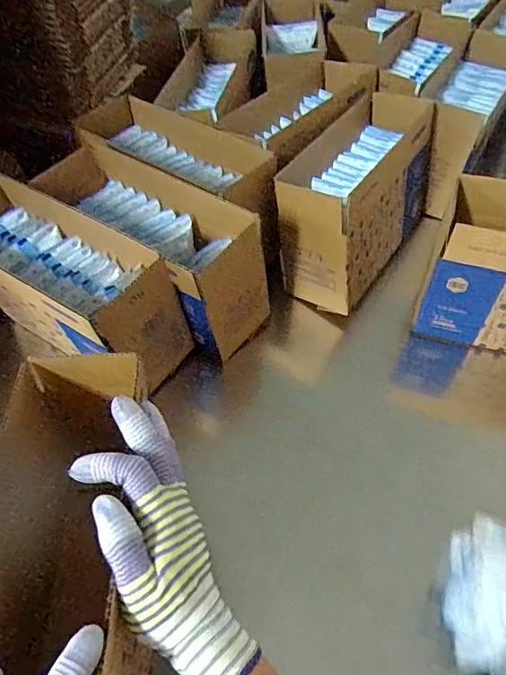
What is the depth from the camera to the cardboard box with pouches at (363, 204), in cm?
63.0
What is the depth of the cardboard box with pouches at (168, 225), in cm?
57.8
